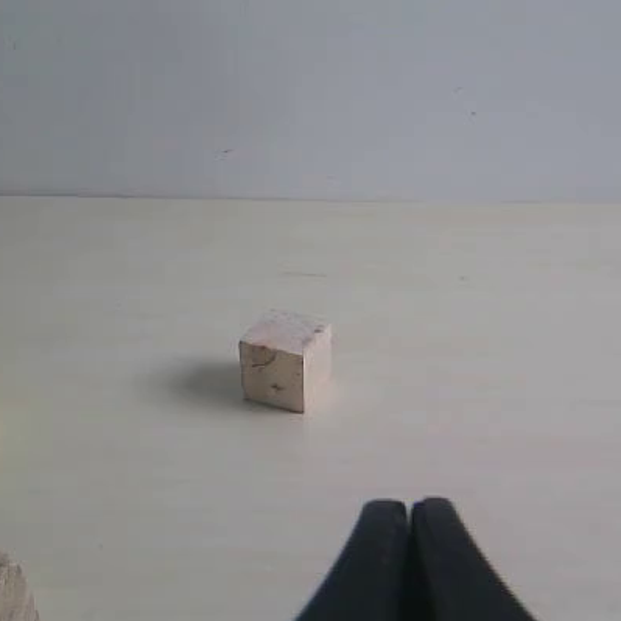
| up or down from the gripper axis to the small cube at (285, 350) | down |
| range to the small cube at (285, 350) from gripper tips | 30.5 cm |
